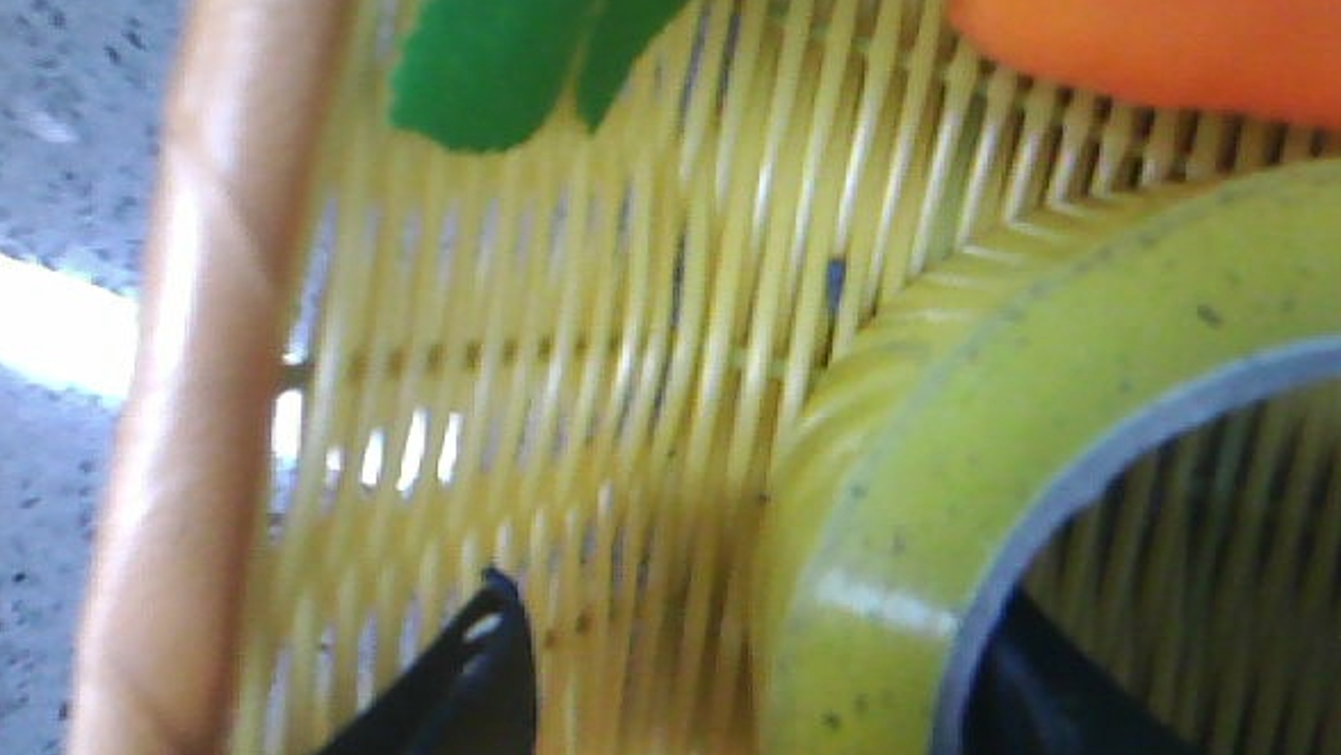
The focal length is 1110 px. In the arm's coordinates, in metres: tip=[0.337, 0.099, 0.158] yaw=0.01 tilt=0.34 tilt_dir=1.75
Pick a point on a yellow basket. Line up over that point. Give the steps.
Yellow basket: pixel (553, 347)
Going straight down, the gripper lands at: (738, 660)
Offset right in the picture ≈ -0.023 m
Offset up in the picture ≈ 0.033 m
Picture right, in the arm's axes = (cos(yaw), sin(yaw)) = (cos(0.01), sin(0.01)) = (1.000, 0.010)
Picture up, in the arm's axes = (-sin(yaw), cos(yaw)) = (-0.010, 1.000)
Move = offset right · picture right + offset up · picture up = -0.023 · (1.000, 0.010) + 0.033 · (-0.010, 1.000) = (-0.023, 0.033) m
Target = tip + move = (0.337, 0.099) + (-0.023, 0.033) = (0.314, 0.132) m
Distance to move = √((-0.023)² + 0.033²) = 0.040 m
Lined up before moving (within 0.02 m)? 0.040 ≥ 0.02, so no
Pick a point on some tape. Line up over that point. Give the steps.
Tape: pixel (1116, 325)
Going straight down, the gripper lands at: (738, 660)
Offset right in the picture ≈ 0.034 m
Offset up in the picture ≈ 0.034 m
Picture right, in the arm's axes = (cos(yaw), sin(yaw)) = (cos(0.01), sin(0.01)) = (1.000, 0.010)
Picture up, in the arm's axes = (-sin(yaw), cos(yaw)) = (-0.010, 1.000)
Move = offset right · picture right + offset up · picture up = 0.034 · (1.000, 0.010) + 0.034 · (-0.010, 1.000) = (0.034, 0.034) m
Target = tip + move = (0.337, 0.099) + (0.034, 0.034) = (0.371, 0.133) m
Distance to move = √(0.034² + 0.034²) = 0.048 m
Lined up before moving (within 0.02 m)? 0.048 ≥ 0.02, so no
